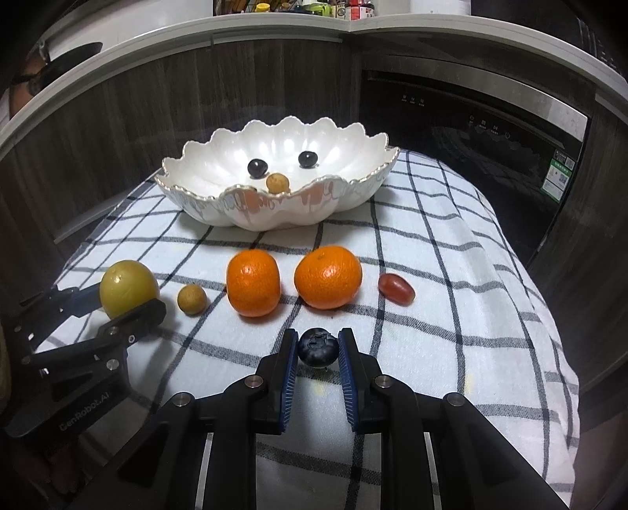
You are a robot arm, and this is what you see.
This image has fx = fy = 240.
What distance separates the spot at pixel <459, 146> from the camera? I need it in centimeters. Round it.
40 cm.
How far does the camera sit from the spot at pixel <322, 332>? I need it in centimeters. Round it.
11 cm.
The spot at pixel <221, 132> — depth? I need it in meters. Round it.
0.32 m.
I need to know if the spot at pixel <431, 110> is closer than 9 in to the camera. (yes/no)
No.
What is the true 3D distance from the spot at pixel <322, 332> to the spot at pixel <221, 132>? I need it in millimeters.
360 mm.
